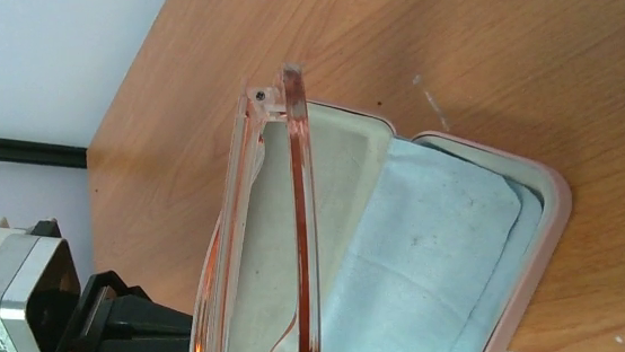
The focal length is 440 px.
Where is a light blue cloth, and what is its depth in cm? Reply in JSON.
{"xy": [417, 297], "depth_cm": 18.6}
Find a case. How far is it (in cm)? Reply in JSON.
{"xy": [247, 293], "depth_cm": 13.2}
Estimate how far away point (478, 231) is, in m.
0.17
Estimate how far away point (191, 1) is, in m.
0.40
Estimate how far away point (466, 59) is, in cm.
18.2
